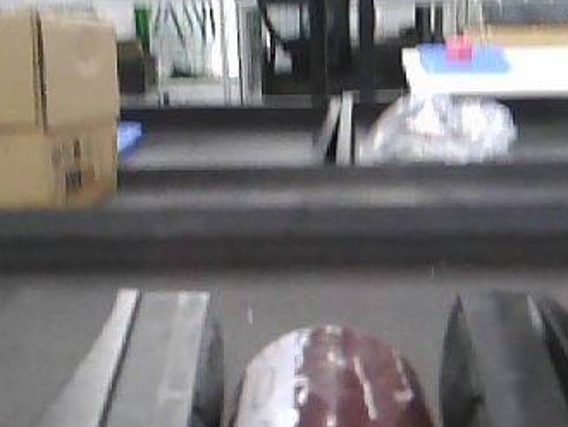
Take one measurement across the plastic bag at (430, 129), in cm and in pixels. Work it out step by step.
True span ≈ 25.9 cm
Opposite edges: (372, 129), (515, 129)
Apparent span = 515 - 372 = 143 px
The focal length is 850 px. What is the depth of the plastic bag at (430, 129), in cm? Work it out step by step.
Distance from the camera = focal length × true span / apparent span = 850 × 25.9 / 143 = 154.0 cm
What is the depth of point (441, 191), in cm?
111.7
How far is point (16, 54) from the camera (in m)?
0.945
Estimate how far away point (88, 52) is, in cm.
107.9
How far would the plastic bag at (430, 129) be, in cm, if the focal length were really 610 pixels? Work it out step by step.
Distance from the camera = focal length × true span / apparent span = 610 × 25.9 / 143 = 110.5 cm
